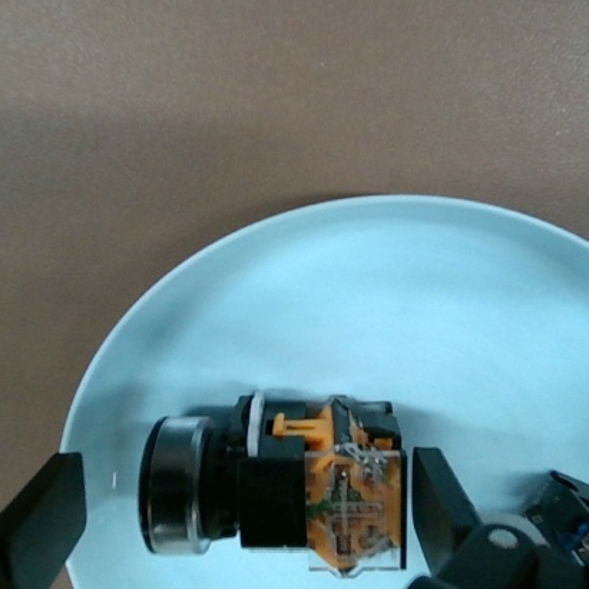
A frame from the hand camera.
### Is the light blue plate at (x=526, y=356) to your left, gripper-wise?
No.

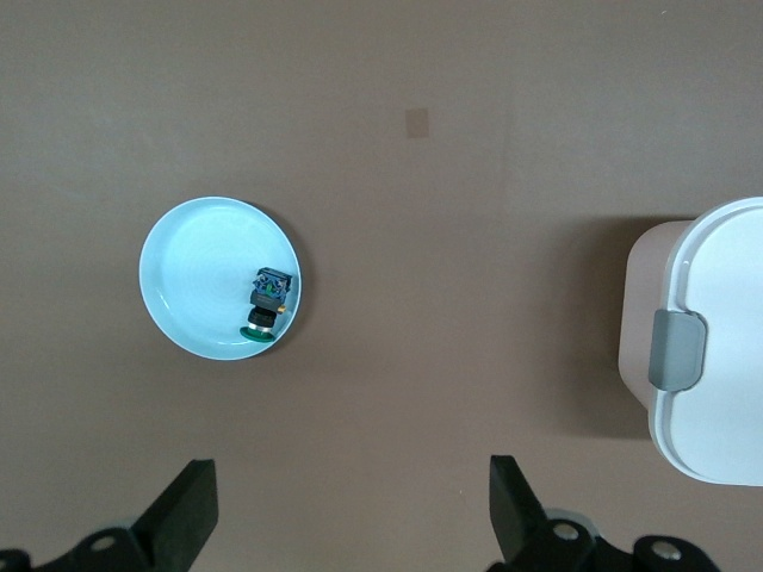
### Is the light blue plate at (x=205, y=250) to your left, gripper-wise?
Yes.

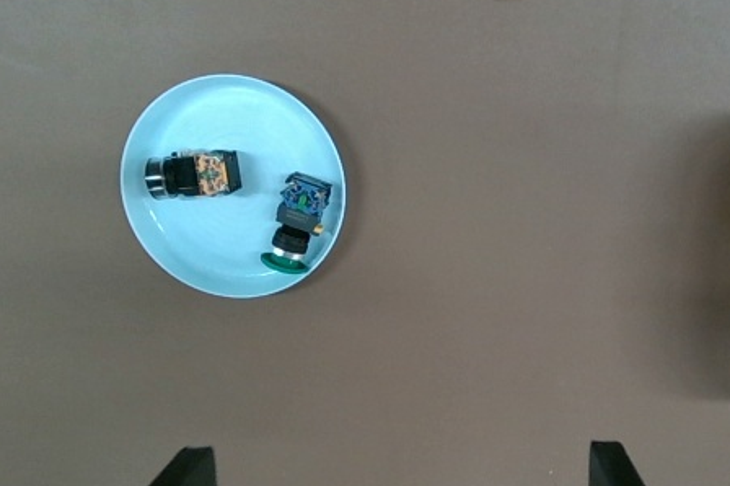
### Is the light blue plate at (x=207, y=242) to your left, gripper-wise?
Yes.

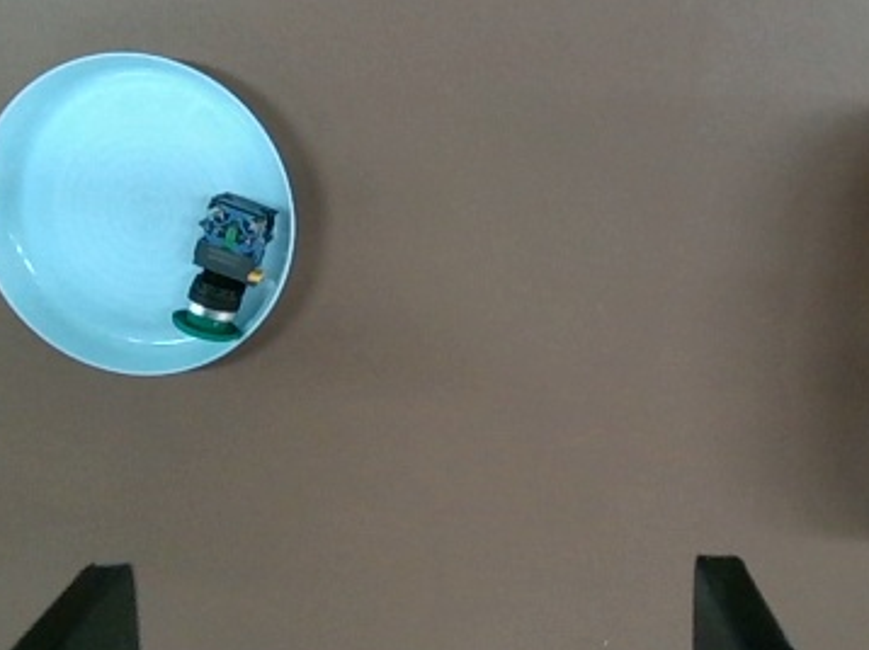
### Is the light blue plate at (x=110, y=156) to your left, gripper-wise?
Yes.

